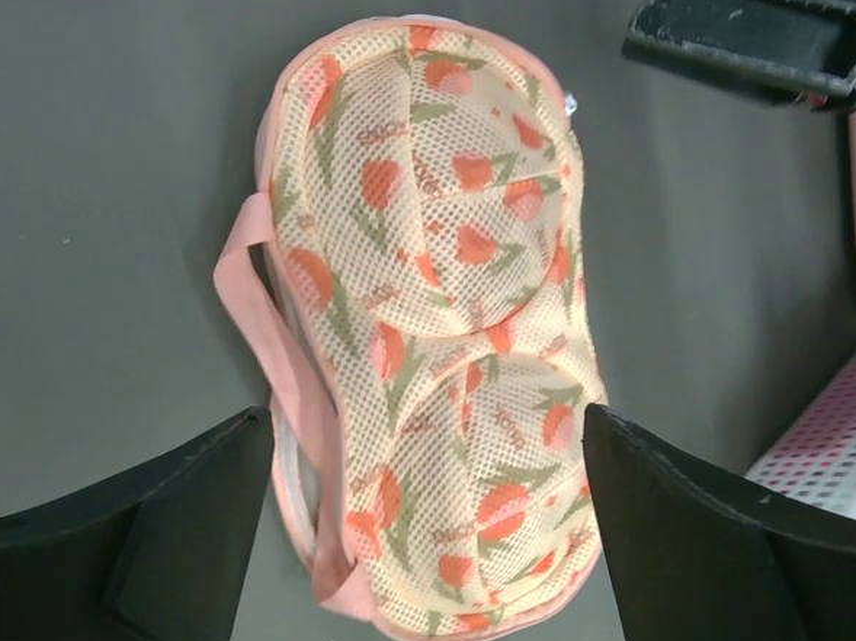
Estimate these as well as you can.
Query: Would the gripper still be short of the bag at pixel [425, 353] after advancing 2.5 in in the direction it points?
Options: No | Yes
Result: Yes
